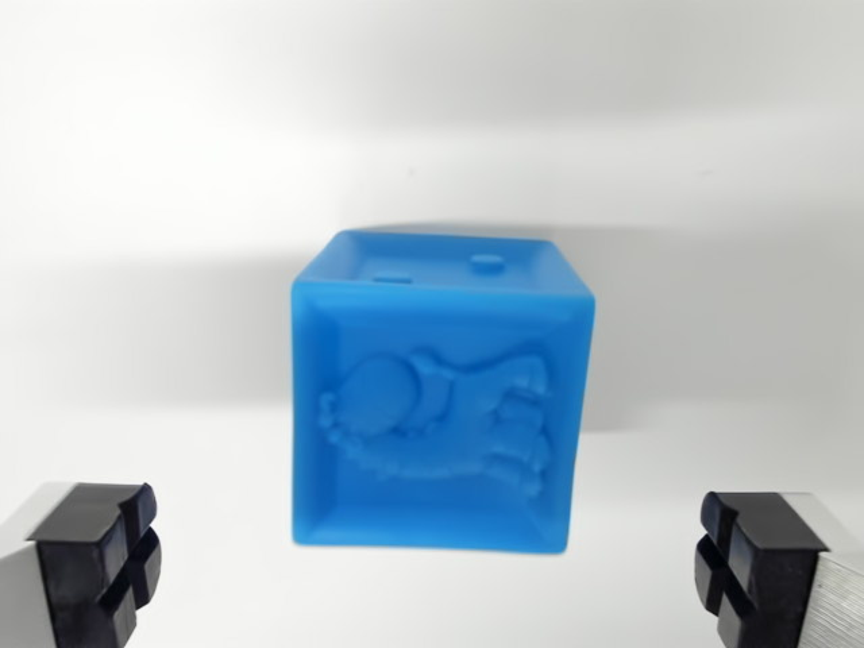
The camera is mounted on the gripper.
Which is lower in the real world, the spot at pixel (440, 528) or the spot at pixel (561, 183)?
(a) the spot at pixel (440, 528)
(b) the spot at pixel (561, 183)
(b)
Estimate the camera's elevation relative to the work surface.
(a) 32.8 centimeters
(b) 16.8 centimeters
(b)
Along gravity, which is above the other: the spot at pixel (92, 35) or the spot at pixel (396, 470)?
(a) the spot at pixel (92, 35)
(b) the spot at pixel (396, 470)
(b)
